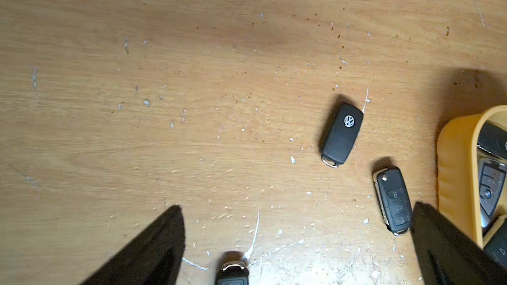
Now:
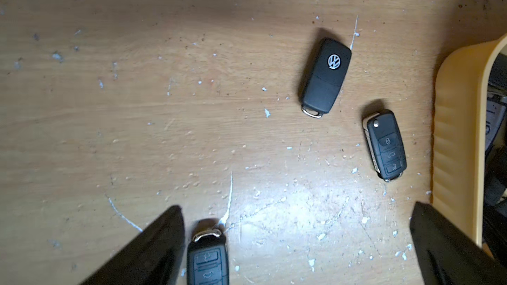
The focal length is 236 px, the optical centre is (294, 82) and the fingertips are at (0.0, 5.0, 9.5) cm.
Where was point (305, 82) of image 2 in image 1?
[325, 136]
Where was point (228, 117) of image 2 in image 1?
[261, 160]
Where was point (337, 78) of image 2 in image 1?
[351, 135]
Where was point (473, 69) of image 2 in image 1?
[465, 136]
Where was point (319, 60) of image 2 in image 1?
[337, 119]
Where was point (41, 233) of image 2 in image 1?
[103, 245]
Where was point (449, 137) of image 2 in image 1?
[450, 196]
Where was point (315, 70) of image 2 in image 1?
[333, 126]
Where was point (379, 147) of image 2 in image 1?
[388, 200]
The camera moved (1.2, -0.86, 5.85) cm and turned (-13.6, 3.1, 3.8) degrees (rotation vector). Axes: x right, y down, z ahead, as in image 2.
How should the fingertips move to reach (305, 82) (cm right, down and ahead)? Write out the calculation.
Same point in image 1: (325, 136)
Lens distortion: small
Without the rotation = (325, 136) rotated by (13.6, -3.1, -3.8) degrees = (313, 77)
Shift in x = 313 - 305 = 8 px, too small to triangulate
Estimated depth ≈ 22.3 cm
Right of the camera = (x - centre x) × depth / focal length = (305 - 294) × 22.3 / 236 = 1.0 cm
Down from the camera = (y - centre y) × depth / focal length = (82 - 82) × 22.3 / 236 = 0.0 cm
Offset = (right, down, depth) - fingertips = (1.0, 0.0, 22.3) - (0.0, 5.0, 9.5) = (1.0, -5.0, 12.8) cm
Between the fingers? no
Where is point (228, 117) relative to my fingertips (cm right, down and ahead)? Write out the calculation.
Same point in image 1: (261, 160)
Lens distortion: small
Without the rotation = (261, 160) rotated by (13.6, -3.1, -3.8) degrees = (253, 104)
Shift in x = 253 - 228 = 25 px
Pixels from centre = 253 - 294 = -41 px
Depth = (focal length × move right - pixels from centre × move ahead) / shift = (236 × 1.2 - (-41) × 5.85) / 25 = (283.2 - (-239.85)) / 25 = 523.05 / 25 = 20.9 cm
Right of the camera ≈ -5.9 cm
Down from the camera ≈ 2.9 cm
Offset = (right, down, depth) - fingertips = (-5.9, 2.9, 20.9) - (0.0, 5.0, 9.5) = (-5.9, -2.1, 11.4) cm
Between the fingers? no
